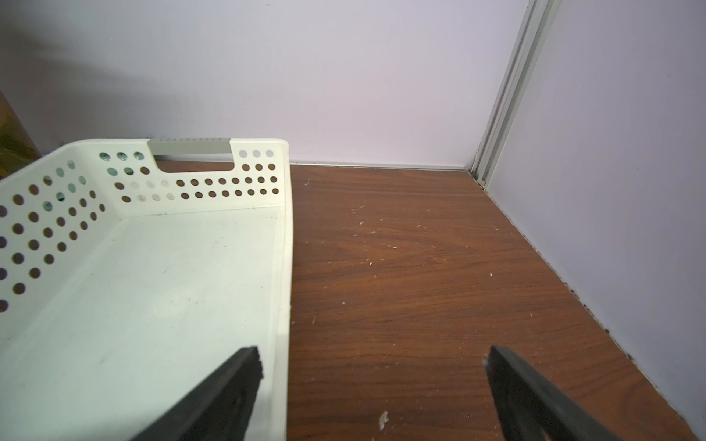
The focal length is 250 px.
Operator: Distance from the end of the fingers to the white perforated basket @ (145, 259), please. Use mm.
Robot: 278
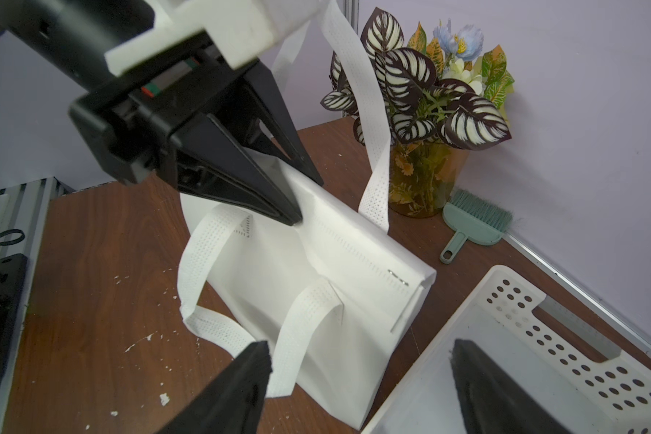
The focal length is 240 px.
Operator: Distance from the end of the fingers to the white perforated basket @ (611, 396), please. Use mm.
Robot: 380
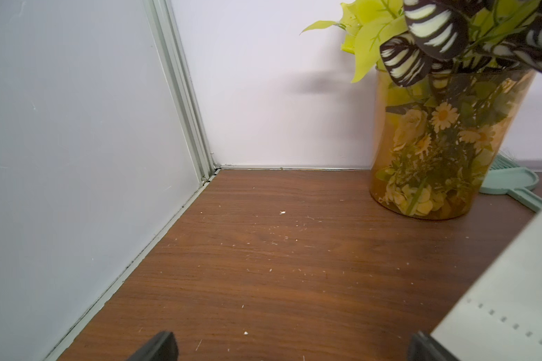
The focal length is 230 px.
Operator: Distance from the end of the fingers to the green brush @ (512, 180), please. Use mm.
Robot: 447
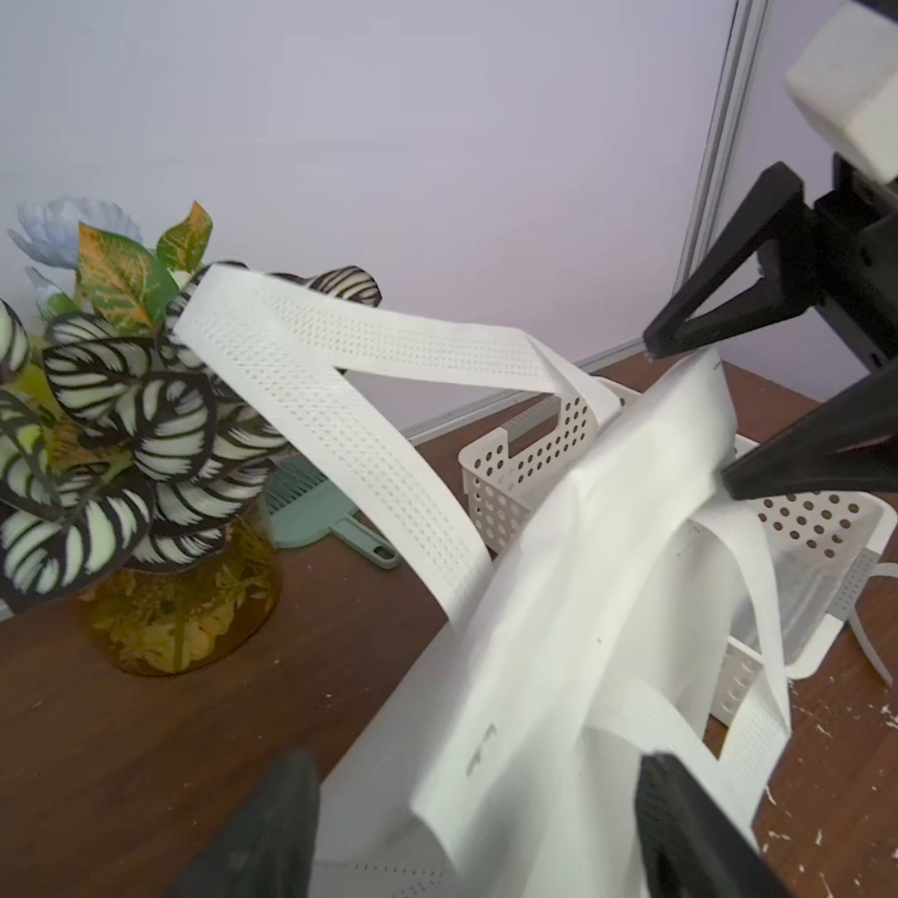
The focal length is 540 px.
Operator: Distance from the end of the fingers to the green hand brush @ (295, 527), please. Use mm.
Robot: 450
